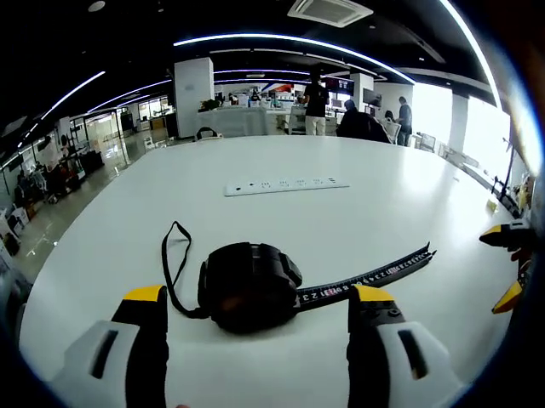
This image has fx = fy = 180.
Check whether pixel (374, 144) lies at a greater depth than the case at (249, 284).
yes

Check whether pixel (122, 162) lies at a greater depth than pixel (211, 163).
yes

Check whether pixel (408, 144) lies at a greater depth than pixel (122, 206).
yes

Check whether pixel (318, 56) lies at a greater depth than pixel (220, 143).
yes

Distance of pixel (374, 144) relative to the case at (249, 284) in inches? Just the number.
44.5

